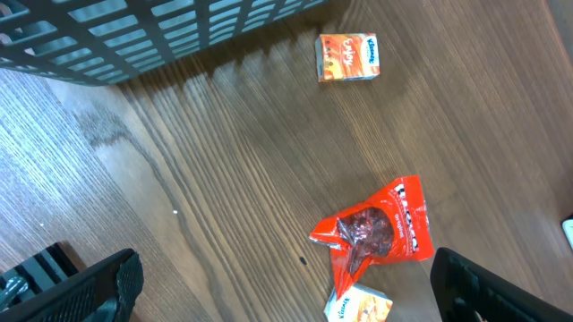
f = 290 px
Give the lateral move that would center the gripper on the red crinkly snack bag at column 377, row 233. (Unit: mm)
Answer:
Just about 108 mm right.
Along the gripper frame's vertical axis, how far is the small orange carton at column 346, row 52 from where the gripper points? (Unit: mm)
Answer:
Move the gripper 38 mm up.
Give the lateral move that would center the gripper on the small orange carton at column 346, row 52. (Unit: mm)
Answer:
Just about 73 mm right.
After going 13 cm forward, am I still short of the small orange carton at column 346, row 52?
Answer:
Yep.
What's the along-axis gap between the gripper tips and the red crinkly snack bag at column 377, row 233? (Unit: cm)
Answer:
Roughly 20.0 cm ahead of the tips.
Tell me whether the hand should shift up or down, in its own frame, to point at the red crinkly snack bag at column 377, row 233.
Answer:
You'd move down.
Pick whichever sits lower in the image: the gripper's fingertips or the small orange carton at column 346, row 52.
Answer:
In the image, the gripper's fingertips appear lower than the small orange carton at column 346, row 52.
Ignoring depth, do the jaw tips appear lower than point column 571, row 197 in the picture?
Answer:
Yep.
